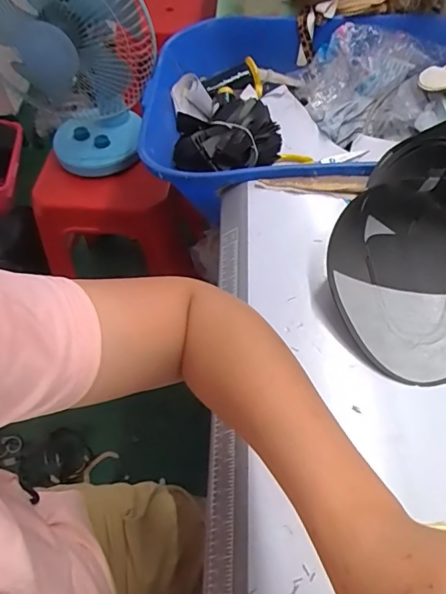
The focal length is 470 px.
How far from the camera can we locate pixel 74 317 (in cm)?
28.7

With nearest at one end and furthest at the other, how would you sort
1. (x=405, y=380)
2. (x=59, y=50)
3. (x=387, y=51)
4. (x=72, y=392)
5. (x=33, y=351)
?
1. (x=33, y=351)
2. (x=72, y=392)
3. (x=405, y=380)
4. (x=59, y=50)
5. (x=387, y=51)

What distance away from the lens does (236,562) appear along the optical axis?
38.7 centimetres

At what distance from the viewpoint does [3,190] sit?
4.580ft

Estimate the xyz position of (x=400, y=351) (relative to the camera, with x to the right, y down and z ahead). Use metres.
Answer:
(0.180, 0.055, 0.479)

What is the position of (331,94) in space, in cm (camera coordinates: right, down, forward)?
(21.0, -39.2, 89.5)

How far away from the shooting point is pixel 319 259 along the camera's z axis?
0.560m

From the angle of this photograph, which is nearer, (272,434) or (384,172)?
(272,434)

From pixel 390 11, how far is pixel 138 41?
1.710 ft

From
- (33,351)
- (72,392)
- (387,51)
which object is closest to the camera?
(33,351)

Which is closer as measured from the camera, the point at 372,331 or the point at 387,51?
the point at 372,331

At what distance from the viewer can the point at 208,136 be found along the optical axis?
2.350 ft

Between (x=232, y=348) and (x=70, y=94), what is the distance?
2.565 feet

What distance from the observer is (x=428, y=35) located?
0.939 m

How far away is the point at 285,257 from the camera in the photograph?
56.2 centimetres

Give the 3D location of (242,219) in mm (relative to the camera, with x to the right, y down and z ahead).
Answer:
(25, -99, 596)

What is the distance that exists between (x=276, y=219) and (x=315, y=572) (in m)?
0.386

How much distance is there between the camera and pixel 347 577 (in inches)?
7.88

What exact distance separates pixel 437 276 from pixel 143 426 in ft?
2.902

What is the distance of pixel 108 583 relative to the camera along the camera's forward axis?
0.463 meters

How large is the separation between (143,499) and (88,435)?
722mm

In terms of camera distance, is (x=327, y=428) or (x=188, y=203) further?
(x=188, y=203)

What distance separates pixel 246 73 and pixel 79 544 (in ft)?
2.884
